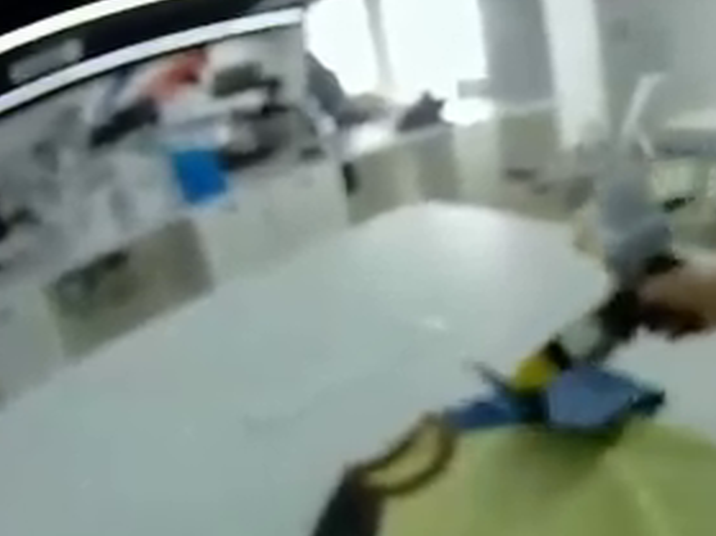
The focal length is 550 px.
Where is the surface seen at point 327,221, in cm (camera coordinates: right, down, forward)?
(-16.0, -23.4, 276.9)

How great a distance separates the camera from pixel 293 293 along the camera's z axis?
106.1cm

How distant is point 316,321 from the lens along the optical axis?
0.914 metres

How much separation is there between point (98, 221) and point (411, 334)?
195.2 centimetres

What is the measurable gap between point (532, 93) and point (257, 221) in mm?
2846

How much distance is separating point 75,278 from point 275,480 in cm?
476.1

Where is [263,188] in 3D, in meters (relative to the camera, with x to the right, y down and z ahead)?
(-0.459, -0.380, 2.566)

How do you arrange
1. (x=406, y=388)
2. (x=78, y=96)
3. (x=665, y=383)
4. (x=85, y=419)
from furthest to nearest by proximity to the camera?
(x=78, y=96) → (x=85, y=419) → (x=406, y=388) → (x=665, y=383)

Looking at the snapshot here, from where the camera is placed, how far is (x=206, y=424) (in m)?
0.697

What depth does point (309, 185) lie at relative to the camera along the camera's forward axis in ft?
8.836

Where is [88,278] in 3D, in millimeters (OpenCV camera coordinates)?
(-2512, 8, 4615)

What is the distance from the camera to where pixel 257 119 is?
472.4cm

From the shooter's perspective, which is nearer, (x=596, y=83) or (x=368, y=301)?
(x=368, y=301)

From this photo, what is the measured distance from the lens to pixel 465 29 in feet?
15.340

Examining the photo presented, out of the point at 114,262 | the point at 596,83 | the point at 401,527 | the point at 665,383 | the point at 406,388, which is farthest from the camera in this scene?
the point at 114,262

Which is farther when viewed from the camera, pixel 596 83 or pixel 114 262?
pixel 114 262

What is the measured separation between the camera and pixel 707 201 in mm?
2226

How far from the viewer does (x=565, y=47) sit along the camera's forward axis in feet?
13.162

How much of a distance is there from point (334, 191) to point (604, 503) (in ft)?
8.106

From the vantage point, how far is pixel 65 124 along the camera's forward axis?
5.305m

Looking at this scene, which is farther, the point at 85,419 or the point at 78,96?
the point at 78,96

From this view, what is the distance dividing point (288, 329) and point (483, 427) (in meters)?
0.442

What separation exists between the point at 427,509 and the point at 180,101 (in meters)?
5.640
